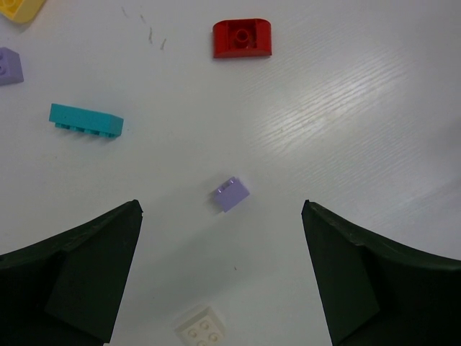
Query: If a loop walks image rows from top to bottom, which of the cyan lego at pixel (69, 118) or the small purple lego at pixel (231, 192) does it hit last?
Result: the small purple lego
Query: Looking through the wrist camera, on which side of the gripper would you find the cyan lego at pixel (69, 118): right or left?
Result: left
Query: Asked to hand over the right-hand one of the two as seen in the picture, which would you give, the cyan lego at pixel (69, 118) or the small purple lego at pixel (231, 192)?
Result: the small purple lego
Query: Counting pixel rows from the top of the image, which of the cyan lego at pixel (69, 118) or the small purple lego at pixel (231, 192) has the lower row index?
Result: the cyan lego
